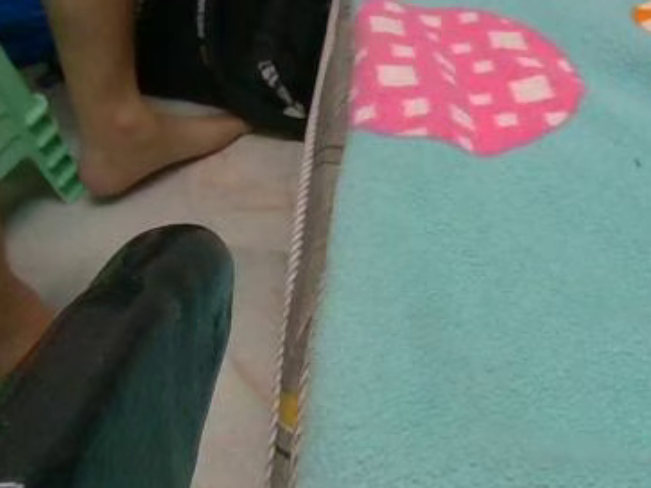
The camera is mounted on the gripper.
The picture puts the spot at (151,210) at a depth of 0.96 m.
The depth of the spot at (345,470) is 0.20 m.
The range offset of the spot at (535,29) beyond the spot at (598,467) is 0.18 m.
